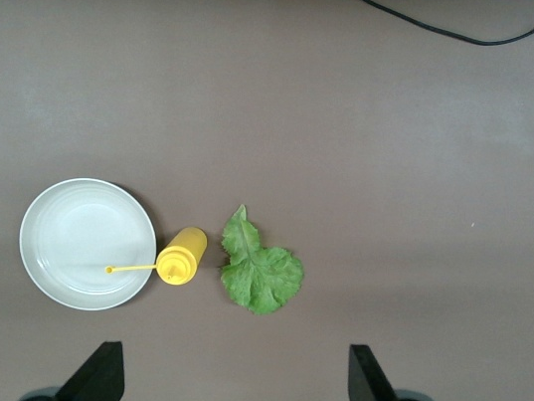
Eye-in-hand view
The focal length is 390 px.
(1) In inches, what are the coordinates of the leaf in a camera-aligned frame (x right, y up, z forward) whose origin is the gripper's fingertip point?
Solution: (0.2, -1.5, 16.8)
(2) what's the x/y/z offset of the yellow squeeze bottle from the fingertips in inches? camera axes: x right, y up, z forward
Solution: (-3.5, 0.2, 11.0)
